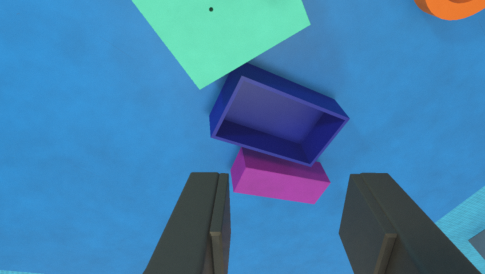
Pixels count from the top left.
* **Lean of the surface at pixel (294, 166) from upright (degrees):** 0
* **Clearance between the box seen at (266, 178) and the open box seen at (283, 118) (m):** 0.025
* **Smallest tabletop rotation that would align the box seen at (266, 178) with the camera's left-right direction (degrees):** 21
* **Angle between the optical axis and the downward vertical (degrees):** 38
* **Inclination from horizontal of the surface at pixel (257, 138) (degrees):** 90
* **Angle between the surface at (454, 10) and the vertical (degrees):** 90
